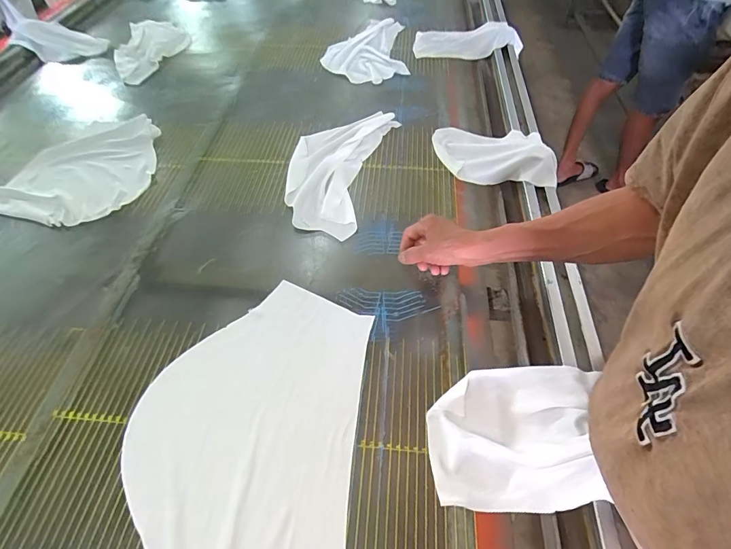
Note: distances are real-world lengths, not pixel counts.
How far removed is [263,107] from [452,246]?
0.627m

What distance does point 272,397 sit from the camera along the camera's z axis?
46.3 centimetres

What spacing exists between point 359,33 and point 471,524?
123.7 cm

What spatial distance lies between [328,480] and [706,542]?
0.315m

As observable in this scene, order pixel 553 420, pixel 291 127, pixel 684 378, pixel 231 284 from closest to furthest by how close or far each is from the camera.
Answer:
pixel 684 378, pixel 553 420, pixel 231 284, pixel 291 127

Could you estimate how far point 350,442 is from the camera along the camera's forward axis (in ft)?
1.422

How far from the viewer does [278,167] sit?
0.719 m

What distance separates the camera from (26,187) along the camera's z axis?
0.686 m

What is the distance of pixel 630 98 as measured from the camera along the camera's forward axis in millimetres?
1694

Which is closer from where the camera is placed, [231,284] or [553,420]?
[553,420]

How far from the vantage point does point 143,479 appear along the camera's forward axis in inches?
16.25

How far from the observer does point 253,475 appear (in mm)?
409

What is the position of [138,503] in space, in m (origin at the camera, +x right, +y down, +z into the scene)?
(-0.241, 0.244, 0.402)

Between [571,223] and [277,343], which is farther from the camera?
[277,343]

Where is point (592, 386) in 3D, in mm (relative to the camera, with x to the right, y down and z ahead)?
(258, 127, 429)

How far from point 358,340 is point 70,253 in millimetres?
492

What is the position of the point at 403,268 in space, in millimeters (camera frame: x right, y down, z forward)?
(57, -10, 577)

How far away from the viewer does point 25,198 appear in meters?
0.673

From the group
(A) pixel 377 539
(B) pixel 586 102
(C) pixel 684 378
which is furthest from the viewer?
(B) pixel 586 102

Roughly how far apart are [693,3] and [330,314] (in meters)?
1.563

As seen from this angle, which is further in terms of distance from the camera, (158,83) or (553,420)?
(158,83)

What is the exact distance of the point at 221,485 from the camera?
1.322 ft

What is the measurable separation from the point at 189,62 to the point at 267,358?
2.929 ft
